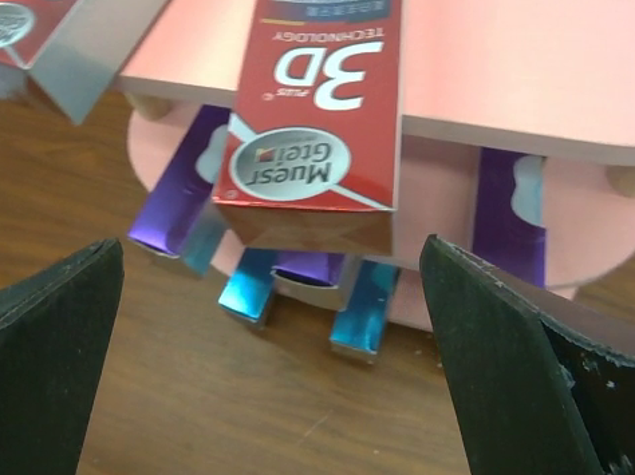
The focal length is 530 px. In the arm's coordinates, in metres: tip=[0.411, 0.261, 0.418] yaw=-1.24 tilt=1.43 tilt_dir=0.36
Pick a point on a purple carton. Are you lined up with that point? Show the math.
Purple carton: at (319, 278)
Going straight down, the gripper lands at: (348, 426)
Error right in the picture ~ 0.000 m
Error up in the picture ~ 0.051 m
Picture right, in the arm's axes = (cos(yaw), sin(yaw)) = (cos(-1.24), sin(-1.24)) = (0.325, -0.946)
Picture up, in the arm's axes = (-sin(yaw), cos(yaw)) = (0.946, 0.325)
Move = error right * picture right + error up * picture up = 0.000 * (0.325, -0.946) + 0.051 * (0.946, 0.325) = (0.048, 0.017) m
Goal = tip + move = (0.411, 0.261) + (0.048, 0.017) = (0.459, 0.278) m
Distance to move = sqrt(0.048**2 + 0.017**2) = 0.051 m
Lined up (within 0.02 m)? 0.051 >= 0.02, so no
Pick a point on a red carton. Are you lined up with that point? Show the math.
Red carton: at (312, 151)
Going straight down, the gripper lands at: (348, 426)
Error right in the picture ~ 0.013 m, after correcting for the viewing angle (in raw pixels, the point is left of the landing spot)
Error up in the picture ~ 0.032 m
Picture right, in the arm's axes = (cos(yaw), sin(yaw)) = (cos(-1.24), sin(-1.24)) = (0.325, -0.946)
Picture up, in the arm's axes = (-sin(yaw), cos(yaw)) = (0.946, 0.325)
Move = error right * picture right + error up * picture up = 0.013 * (0.325, -0.946) + 0.032 * (0.946, 0.325) = (0.034, -0.002) m
Goal = tip + move = (0.411, 0.261) + (0.034, -0.002) = (0.445, 0.259) m
Distance to move = sqrt(0.034**2 + (-0.002)**2) = 0.034 m
Lined up (within 0.02 m)? 0.034 >= 0.02, so no
